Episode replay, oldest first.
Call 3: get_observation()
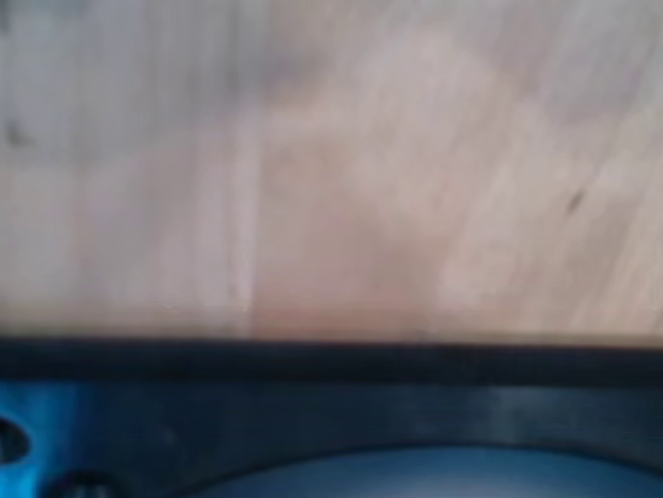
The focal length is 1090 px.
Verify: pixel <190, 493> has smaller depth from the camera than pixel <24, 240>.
no
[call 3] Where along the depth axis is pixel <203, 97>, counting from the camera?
Maybe 0.106 m.
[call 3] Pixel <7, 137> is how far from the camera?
Looks like 0.108 m.
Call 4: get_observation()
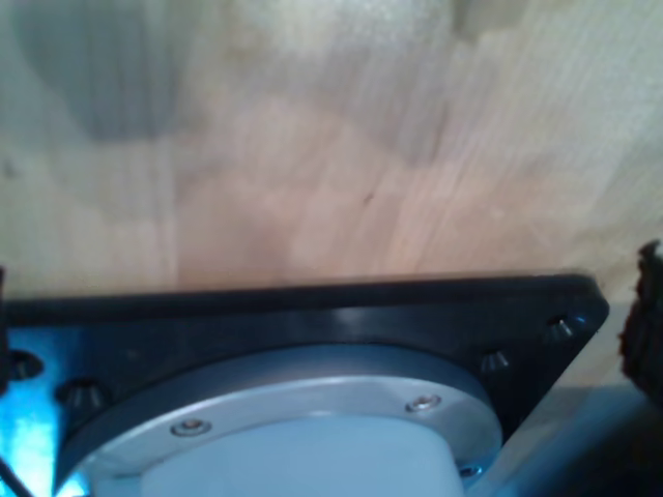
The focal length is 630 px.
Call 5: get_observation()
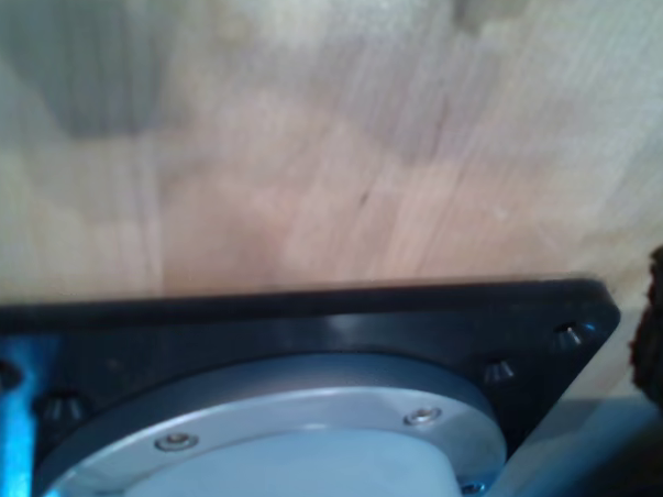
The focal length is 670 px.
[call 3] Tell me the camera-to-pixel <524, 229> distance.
0.123 m, roughly.
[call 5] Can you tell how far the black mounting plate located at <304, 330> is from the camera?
About 0.134 m.
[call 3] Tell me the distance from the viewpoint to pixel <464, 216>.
0.121 m.
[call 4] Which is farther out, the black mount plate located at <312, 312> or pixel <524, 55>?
The black mount plate located at <312, 312> is more distant.
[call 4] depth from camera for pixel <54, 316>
I'd estimate 0.120 m.
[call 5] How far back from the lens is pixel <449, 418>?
0.155 m, roughly.
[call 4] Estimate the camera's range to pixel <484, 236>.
It's about 0.133 m away.
